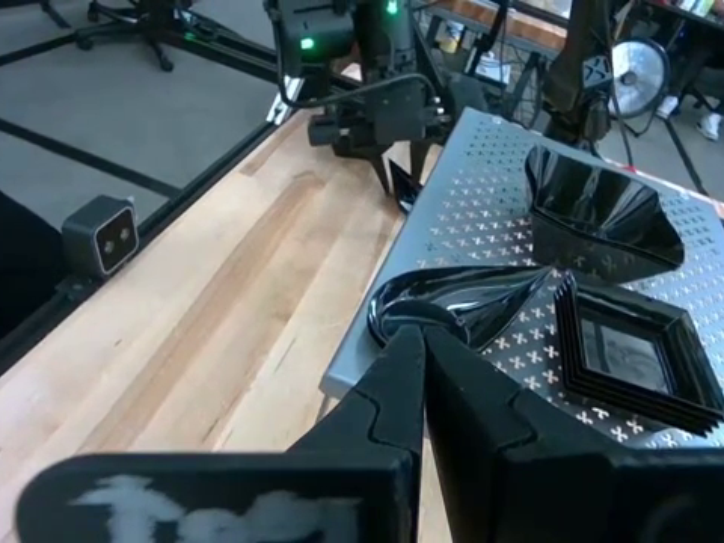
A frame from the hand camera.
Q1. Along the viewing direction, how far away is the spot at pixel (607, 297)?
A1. 9.0 in

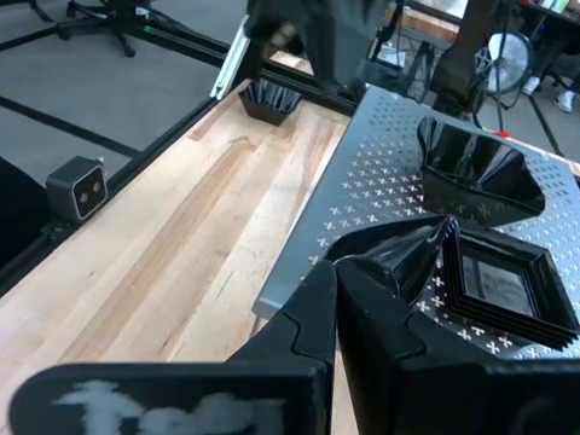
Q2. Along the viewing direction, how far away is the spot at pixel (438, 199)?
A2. 10.7 in

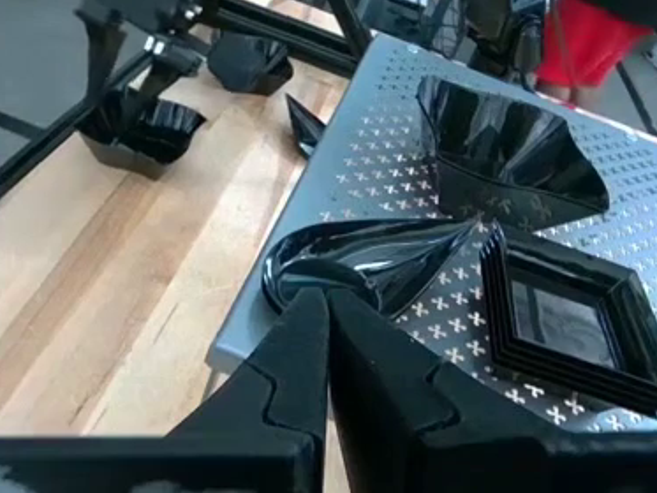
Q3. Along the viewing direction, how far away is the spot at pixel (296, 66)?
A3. 27.2 in

